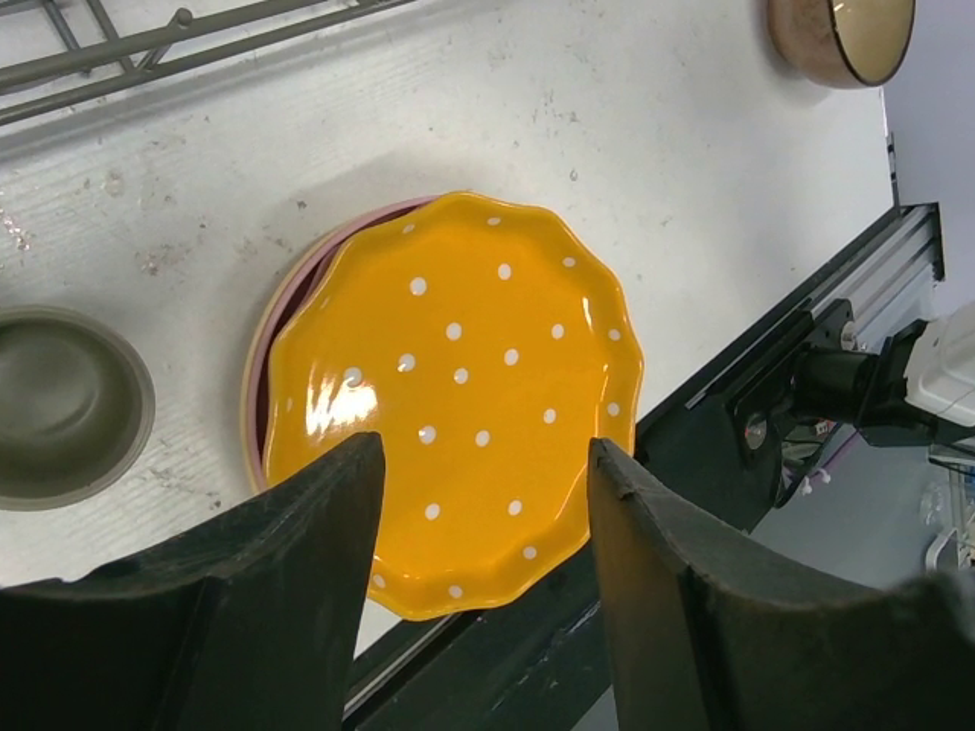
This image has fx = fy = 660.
Q: Say someone nudges the grey-green cup straight away from the middle of the picture. Would it slide left or right?
A: Left.
Q: If a conveyor moved the grey-green cup sideways until it reached the gripper, would it carry the grey-green cup left or right in the camera image?
A: Right.
